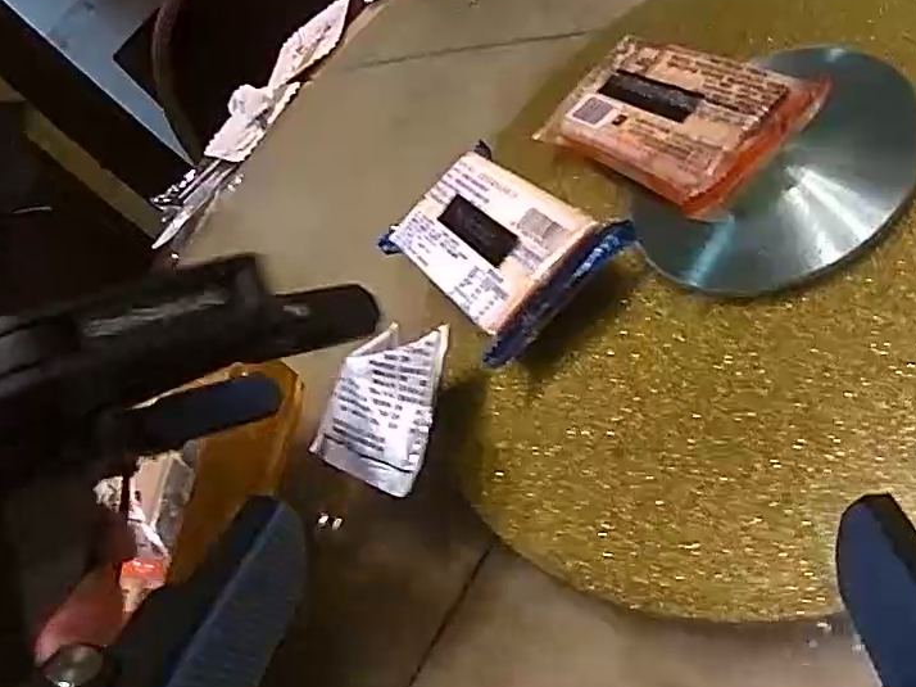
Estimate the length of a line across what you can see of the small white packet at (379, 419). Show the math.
Physical span ≈ 5.5 cm
Edge pixels: (358, 480), (408, 341)
Apparent span = √((408 - 358)² + (480 - 341)²) = 148 px
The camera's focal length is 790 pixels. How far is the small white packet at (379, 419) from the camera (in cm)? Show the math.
Depth = focal length · physical span / apparent span = 790 · 5.5 / 148 = 29.4 cm
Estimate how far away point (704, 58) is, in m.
0.301
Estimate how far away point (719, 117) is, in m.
0.272
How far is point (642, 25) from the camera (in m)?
0.389
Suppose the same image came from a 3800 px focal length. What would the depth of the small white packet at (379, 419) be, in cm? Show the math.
Depth = focal length · physical span / apparent span = 3800 · 5.5 / 148 = 141.2 cm
